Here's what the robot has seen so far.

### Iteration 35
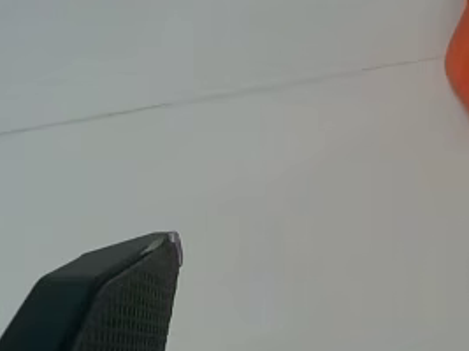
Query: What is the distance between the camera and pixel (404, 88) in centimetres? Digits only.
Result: 28.4
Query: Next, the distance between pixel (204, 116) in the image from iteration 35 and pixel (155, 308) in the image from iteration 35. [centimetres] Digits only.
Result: 22.2

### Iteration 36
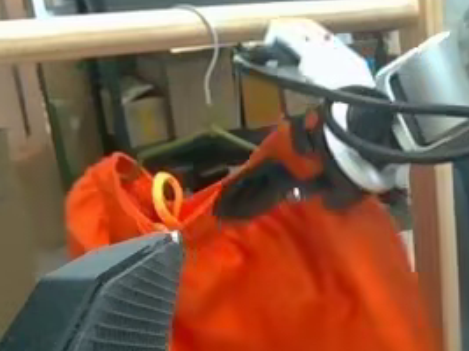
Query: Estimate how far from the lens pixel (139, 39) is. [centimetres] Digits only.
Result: 42.8
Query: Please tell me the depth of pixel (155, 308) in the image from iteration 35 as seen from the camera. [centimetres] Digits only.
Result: 9.7
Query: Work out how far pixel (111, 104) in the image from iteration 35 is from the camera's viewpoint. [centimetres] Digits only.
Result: 35.3
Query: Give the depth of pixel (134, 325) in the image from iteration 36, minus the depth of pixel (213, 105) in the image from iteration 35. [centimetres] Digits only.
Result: -23.3
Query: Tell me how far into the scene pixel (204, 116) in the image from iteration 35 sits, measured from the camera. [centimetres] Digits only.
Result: 31.5
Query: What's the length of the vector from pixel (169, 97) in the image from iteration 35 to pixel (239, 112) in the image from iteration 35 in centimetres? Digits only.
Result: 4.6
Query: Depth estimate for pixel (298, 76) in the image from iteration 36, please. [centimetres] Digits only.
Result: 38.0
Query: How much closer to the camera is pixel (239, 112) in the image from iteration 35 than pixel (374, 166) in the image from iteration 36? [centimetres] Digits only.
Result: 6.5
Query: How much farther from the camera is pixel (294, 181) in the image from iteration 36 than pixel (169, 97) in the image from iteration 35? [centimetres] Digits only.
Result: 7.5
